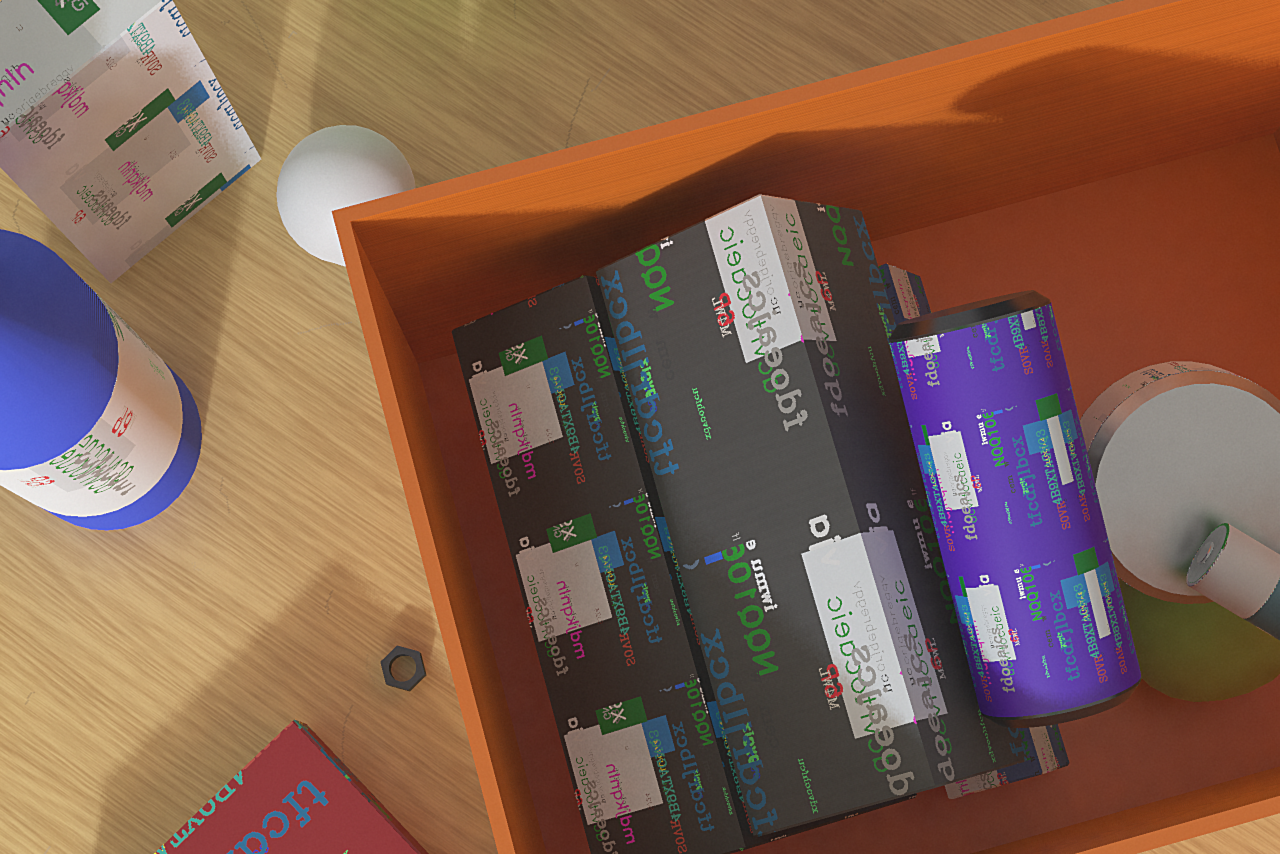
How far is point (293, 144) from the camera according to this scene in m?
0.960

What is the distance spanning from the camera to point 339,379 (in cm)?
94.1

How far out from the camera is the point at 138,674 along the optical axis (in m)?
0.920

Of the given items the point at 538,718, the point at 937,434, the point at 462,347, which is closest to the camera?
the point at 937,434

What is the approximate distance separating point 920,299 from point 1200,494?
15.5cm

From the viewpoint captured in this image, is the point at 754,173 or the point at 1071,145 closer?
the point at 754,173

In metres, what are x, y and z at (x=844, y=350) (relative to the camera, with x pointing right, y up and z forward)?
(0.068, 0.025, 0.759)

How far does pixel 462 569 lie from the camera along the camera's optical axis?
84.4cm

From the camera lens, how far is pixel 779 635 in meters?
0.744

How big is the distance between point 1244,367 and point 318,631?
39.4 cm

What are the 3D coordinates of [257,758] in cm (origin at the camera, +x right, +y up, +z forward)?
(-14.8, -12.8, 88.1)

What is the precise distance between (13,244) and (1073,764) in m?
0.455

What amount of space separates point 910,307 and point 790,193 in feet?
0.291

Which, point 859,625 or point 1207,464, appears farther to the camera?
point 1207,464

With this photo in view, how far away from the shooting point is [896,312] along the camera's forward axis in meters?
0.888

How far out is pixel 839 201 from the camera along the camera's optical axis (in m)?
0.869

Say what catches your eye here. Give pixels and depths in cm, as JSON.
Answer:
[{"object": "nut", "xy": [392, 658], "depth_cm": 91.2}, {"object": "battery", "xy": [1239, 577], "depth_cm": 79.1}]

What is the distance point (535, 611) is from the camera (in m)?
0.782
